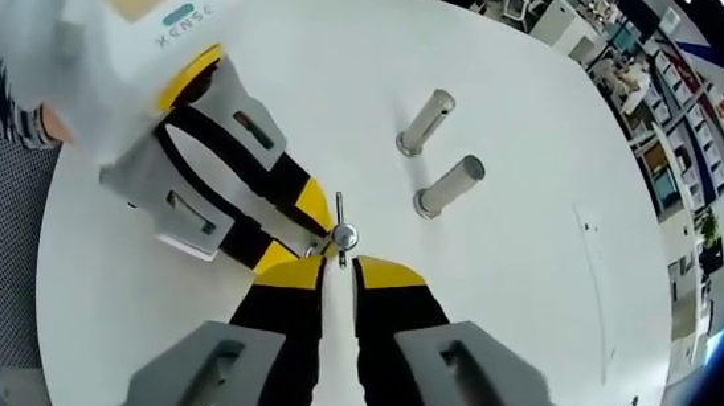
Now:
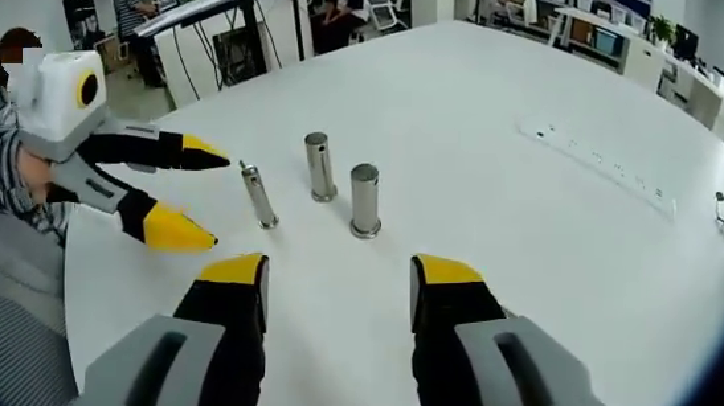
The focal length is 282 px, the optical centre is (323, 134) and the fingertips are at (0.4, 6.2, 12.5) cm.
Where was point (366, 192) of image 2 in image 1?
[457, 183]
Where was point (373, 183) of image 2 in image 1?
[475, 183]
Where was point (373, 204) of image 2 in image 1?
[453, 196]
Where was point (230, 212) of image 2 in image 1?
[310, 107]
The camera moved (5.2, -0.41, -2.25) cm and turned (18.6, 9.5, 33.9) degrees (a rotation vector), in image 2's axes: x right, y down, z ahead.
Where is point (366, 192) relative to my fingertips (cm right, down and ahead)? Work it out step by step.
Same point in image 1: (457, 183)
Lens distortion: too large to triangulate
Depth ≈ 19.3 cm
Right of the camera = (x − centre x) × depth ÷ focal length = (366 − 323) × 19.3 ÷ 282 = 2.9 cm
Down from the camera = (y − centre y) × depth ÷ focal length = (192 − 134) × 19.3 ÷ 282 = 4.0 cm
From the fingertips = (right, down, depth) − fingertips = (2.9, 4.0, 19.3) − (0.4, 6.2, 12.5) = (2.5, -2.2, 6.8) cm
Would the fingertips close on that exact spot? no
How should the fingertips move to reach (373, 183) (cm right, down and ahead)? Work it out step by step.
Same point in image 1: (475, 183)
Lens distortion: too large to triangulate
Depth ≈ 18.9 cm
Right of the camera = (x − centre x) × depth ÷ focal length = (373 − 323) × 18.9 ÷ 282 = 3.4 cm
Down from the camera = (y − centre y) × depth ÷ focal length = (183 − 134) × 18.9 ÷ 282 = 3.3 cm
From the fingertips = (right, down, depth) − fingertips = (3.4, 3.3, 18.9) − (0.4, 6.2, 12.5) = (3.0, -2.9, 6.4) cm
Would the fingertips close on that exact spot? no
